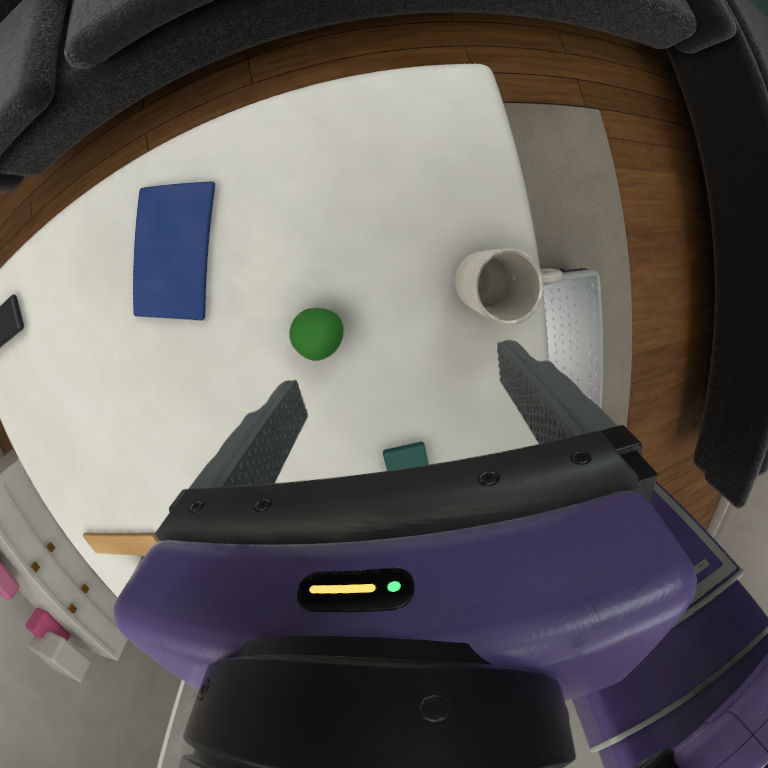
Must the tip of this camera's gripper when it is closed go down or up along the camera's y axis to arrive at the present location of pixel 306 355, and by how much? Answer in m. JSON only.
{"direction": "up", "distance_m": 0.024}

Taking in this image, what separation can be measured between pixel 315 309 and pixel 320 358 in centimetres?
4.6

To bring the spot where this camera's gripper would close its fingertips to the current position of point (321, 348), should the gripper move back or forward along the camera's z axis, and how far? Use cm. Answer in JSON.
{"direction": "forward", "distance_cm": 11.7}

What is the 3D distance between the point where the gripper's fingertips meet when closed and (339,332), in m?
0.141

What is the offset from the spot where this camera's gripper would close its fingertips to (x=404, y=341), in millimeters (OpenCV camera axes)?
(13, -42, 168)

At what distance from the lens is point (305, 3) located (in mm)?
435

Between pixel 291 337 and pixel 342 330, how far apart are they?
4.9cm

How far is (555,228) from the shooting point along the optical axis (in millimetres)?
1006

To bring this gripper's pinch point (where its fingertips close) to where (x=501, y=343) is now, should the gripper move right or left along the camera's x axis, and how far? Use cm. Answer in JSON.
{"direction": "right", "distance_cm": 5.3}

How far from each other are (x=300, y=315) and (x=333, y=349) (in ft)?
0.147

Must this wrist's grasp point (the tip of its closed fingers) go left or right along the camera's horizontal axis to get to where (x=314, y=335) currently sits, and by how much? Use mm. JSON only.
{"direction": "left", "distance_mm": 69}

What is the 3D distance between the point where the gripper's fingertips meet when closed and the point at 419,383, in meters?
0.187

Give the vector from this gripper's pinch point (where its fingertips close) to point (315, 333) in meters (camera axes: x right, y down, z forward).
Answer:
(-0.068, -0.043, 0.111)

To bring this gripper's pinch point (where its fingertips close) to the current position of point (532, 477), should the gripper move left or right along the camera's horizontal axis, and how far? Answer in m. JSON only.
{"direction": "right", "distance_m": 0.022}

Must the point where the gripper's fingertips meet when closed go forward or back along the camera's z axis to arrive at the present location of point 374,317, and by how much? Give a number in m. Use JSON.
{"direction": "forward", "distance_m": 0.158}

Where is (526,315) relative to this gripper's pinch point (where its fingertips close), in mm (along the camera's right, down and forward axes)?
(115, -58, 90)

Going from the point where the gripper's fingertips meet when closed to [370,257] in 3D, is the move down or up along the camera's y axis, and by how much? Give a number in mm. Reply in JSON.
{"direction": "up", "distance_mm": 123}

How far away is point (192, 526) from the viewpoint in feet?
0.223

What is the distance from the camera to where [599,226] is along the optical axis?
39.38 inches

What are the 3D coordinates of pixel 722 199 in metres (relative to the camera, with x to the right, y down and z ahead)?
(1.284, -0.700, 0.700)
